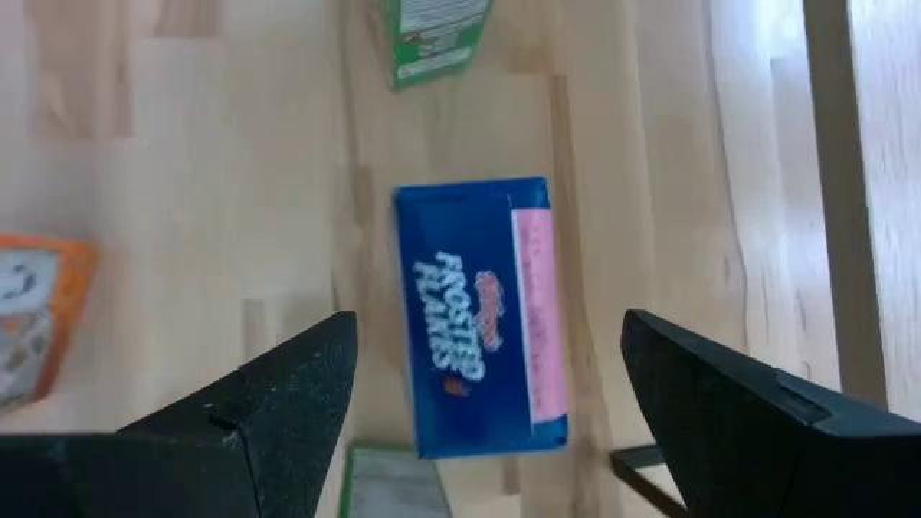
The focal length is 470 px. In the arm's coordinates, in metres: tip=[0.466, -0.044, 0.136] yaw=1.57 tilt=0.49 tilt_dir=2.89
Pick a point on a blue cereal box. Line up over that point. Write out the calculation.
Blue cereal box: at (482, 317)
Where the gripper would land: (497, 334)
Error right in the image ~ -0.004 m
Error up in the image ~ 0.004 m
Image right, in the arm's axes = (cos(yaw), sin(yaw)) = (cos(1.57), sin(1.57)) = (0.001, 1.000)
Image up, in the arm's axes = (-sin(yaw), cos(yaw)) = (-1.000, 0.001)
Move = error right * image right + error up * image up = -0.004 * (0.001, 1.000) + 0.004 * (-1.000, 0.001) = (-0.004, -0.004) m
Target = tip + move = (0.466, -0.044) + (-0.004, -0.004) = (0.462, -0.048) m
Length of the move = sqrt((-0.004)**2 + (-0.004)**2) = 0.006 m
Lined up to begin with (within 0.02 m)? 0.006 < 0.02, so yes
